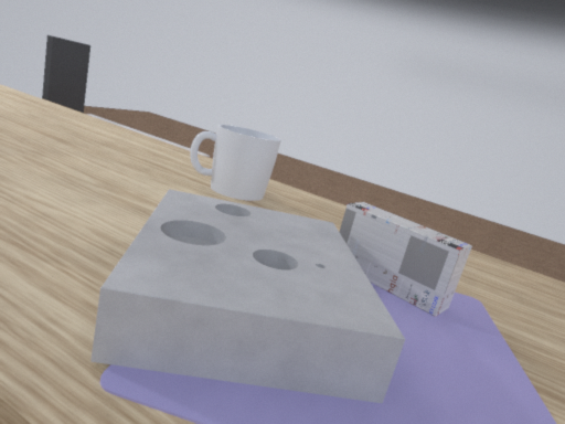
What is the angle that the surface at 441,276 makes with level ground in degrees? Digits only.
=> 90
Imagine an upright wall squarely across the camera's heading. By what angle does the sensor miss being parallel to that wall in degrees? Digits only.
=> 15
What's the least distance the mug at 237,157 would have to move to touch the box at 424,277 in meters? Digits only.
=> 0.181
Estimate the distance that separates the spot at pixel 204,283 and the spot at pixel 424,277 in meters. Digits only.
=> 0.216
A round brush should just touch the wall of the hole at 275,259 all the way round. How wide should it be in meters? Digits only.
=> 0.032
